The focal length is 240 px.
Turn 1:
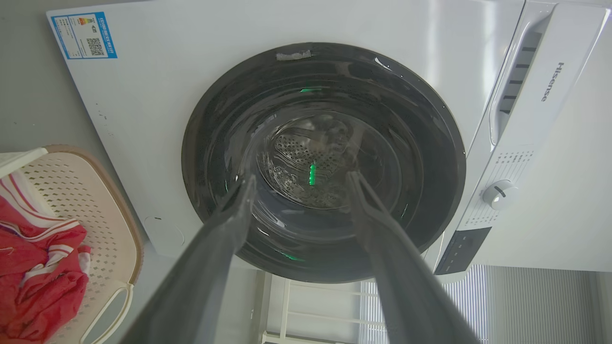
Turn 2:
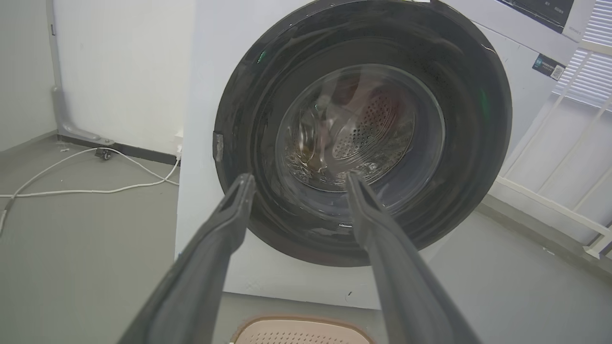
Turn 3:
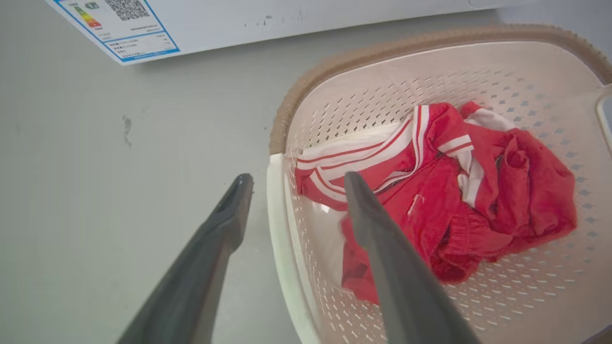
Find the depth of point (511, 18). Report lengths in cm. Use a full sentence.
The depth of point (511, 18) is 34 cm.
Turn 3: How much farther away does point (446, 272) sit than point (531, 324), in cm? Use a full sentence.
Subtracting the depth of point (531, 324) from that of point (446, 272) gives 6 cm.
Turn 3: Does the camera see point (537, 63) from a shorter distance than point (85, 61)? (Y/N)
Y
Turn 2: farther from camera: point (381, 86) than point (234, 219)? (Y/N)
Y
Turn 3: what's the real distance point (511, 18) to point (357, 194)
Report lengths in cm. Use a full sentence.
A string stretched from point (511, 18) to point (357, 194) would measure 45 cm.
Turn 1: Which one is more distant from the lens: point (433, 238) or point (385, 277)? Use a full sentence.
Looking at point (433, 238) and point (385, 277), the one further back is point (433, 238).
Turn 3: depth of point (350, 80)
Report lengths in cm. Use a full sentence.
Measured from the camera, point (350, 80) is 21 cm away.
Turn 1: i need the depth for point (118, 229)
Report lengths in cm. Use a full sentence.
Point (118, 229) appears at a camera distance of 43 cm.
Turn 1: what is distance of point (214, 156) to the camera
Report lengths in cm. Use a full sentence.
Point (214, 156) lies at roughly 43 cm from the camera.
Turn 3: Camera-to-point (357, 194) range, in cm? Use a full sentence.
The z-distance from the camera to point (357, 194) is 9 cm.
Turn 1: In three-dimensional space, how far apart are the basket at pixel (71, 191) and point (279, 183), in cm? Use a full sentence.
Going straight from the basket at pixel (71, 191) to point (279, 183) covers 37 cm.
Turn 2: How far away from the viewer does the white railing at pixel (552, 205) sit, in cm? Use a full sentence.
Relative to the camera, the white railing at pixel (552, 205) sits at a depth of 129 cm.
